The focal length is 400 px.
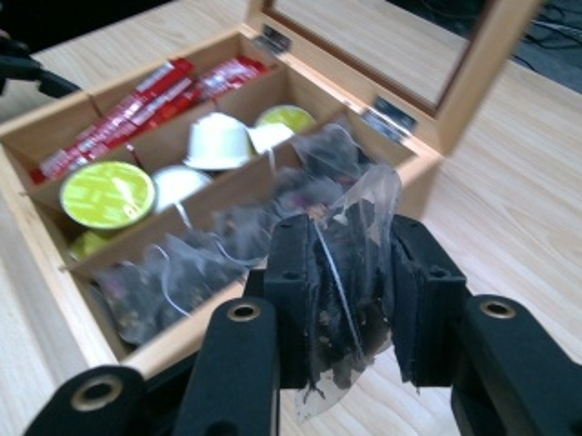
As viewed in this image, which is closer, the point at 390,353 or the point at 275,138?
the point at 390,353

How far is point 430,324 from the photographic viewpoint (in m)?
0.075

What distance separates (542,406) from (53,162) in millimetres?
342

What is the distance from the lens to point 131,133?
297 millimetres

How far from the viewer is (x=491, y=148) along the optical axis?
1.154 feet

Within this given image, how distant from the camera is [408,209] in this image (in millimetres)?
274

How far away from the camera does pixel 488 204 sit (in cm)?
31.5

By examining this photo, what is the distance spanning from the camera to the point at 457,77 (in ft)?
0.763

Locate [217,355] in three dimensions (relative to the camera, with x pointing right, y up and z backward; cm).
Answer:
(-1.1, -2.1, -6.0)

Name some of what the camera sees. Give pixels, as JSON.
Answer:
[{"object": "tea bag", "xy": [341, 273]}]

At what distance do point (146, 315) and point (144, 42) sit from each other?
390mm

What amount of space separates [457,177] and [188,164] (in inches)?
8.74

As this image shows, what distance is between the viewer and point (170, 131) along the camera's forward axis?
289 millimetres

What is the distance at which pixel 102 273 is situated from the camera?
0.754 feet

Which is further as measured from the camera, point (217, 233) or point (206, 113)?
point (206, 113)

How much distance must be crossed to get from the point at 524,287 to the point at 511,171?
114mm

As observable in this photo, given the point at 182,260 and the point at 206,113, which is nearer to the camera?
the point at 182,260

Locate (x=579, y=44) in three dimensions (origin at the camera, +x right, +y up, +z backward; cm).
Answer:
(116.0, 70.0, -151.6)
